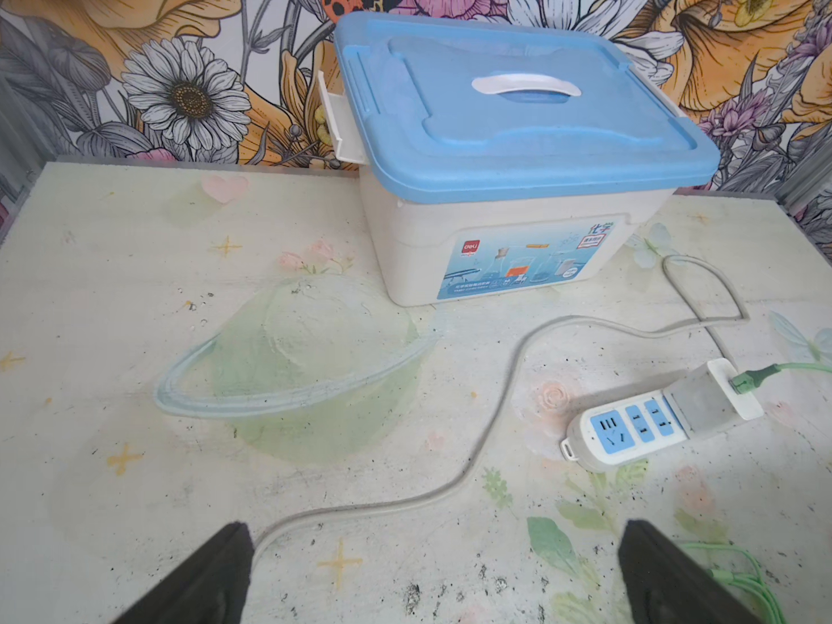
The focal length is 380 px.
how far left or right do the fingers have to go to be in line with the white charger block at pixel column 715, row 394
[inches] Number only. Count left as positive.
-9.8
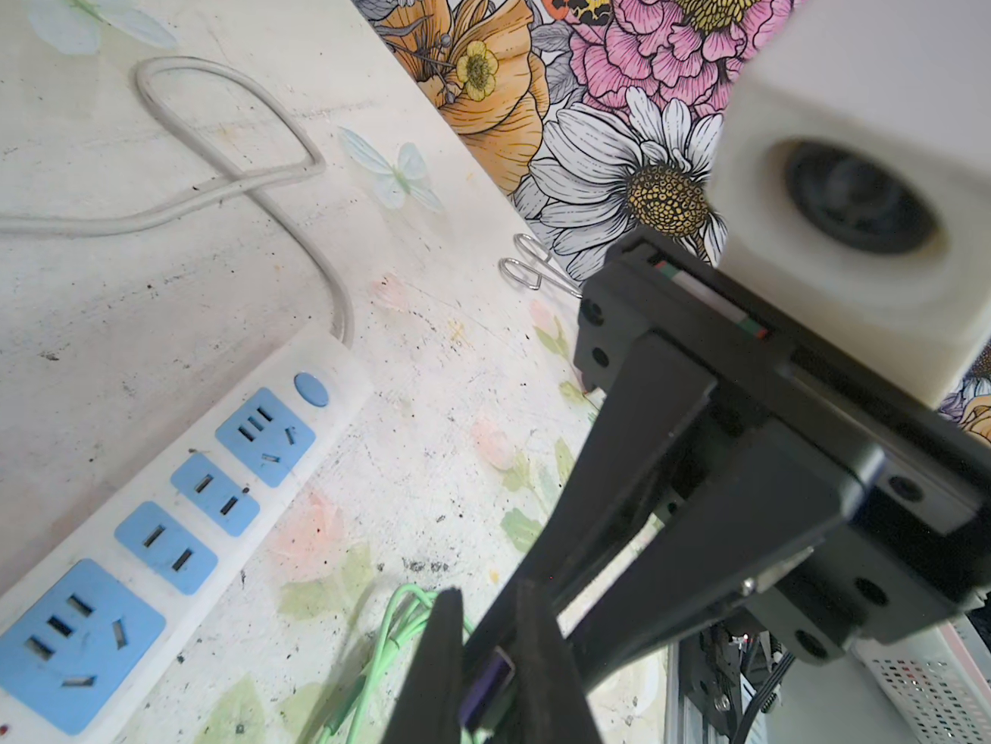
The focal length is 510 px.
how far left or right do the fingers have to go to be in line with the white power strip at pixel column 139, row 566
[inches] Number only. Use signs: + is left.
4.8
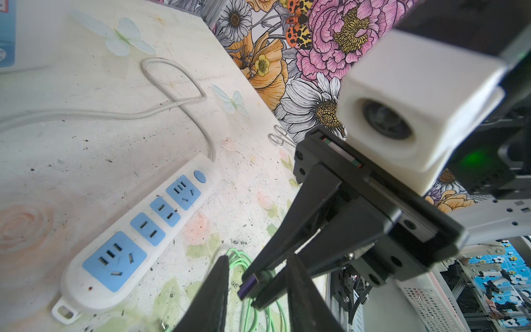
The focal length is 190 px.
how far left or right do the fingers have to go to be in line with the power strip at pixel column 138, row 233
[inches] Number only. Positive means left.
4.7
